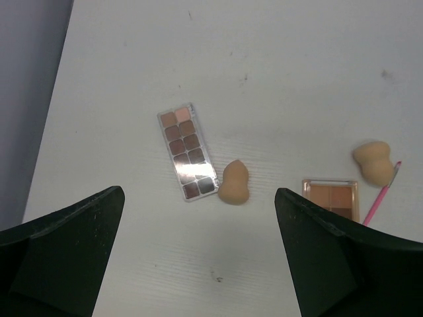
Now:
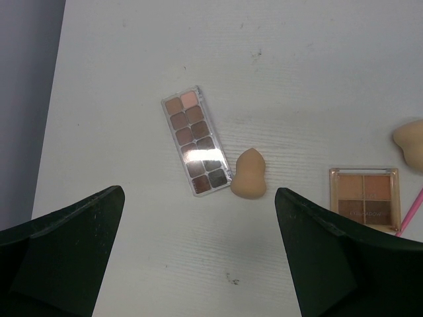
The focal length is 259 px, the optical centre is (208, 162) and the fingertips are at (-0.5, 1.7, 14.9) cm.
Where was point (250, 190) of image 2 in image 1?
[236, 196]
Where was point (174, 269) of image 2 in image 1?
[163, 268]
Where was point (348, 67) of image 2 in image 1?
[319, 95]
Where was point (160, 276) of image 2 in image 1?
[149, 275]
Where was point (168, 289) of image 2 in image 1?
[156, 287]
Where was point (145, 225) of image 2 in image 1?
[137, 227]
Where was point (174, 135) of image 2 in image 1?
[168, 146]
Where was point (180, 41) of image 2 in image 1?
[176, 62]
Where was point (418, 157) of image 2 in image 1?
[374, 172]
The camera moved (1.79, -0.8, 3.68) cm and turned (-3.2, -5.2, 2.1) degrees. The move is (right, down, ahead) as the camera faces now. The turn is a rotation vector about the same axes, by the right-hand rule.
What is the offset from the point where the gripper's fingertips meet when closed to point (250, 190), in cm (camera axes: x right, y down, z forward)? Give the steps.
In image 1: (236, 196)
Lens distortion: small, but there's too little parallax to triangulate reliably
Depth ≈ 27.2 cm
Right of the camera = (x − centre x) × depth / focal length = (250 − 208) × 27.2 / 259 = 4.4 cm
Down from the camera = (y − centre y) × depth / focal length = (190 − 162) × 27.2 / 259 = 2.9 cm
Offset = (right, down, depth) − fingertips = (4.4, 2.9, 27.2) − (-0.5, 1.7, 14.9) = (4.9, 1.2, 12.3) cm
Between the fingers? no
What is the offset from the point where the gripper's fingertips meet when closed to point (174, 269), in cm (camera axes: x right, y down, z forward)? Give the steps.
In image 1: (163, 268)
Lens distortion: small
Corrected for the turn = (163, 268) rotated by (3.2, 5.2, -2.1) degrees = (191, 252)
Disparity in x = 191 − 174 = 17 px
Pixels from centre = 191 − 208 = -17 px
Depth = (focal length × move right − pixels from centre × move ahead) / disparity = (259 × 1.79 − (-17) × 3.68) / 17 = (463.61 − (-62.56)) / 17 = 526.17 / 17 = 31.0 cm
Right of the camera = (x − centre x) × depth / focal length = (174 − 208) × 31.0 / 259 = -4.1 cm
Down from the camera = (y − centre y) × depth / focal length = (269 − 162) × 31.0 / 259 = 12.8 cm
Offset = (right, down, depth) − fingertips = (-4.1, 12.8, 31.0) − (-0.5, 1.7, 14.9) = (-3.6, 11.1, 16.1) cm
Between the fingers? no
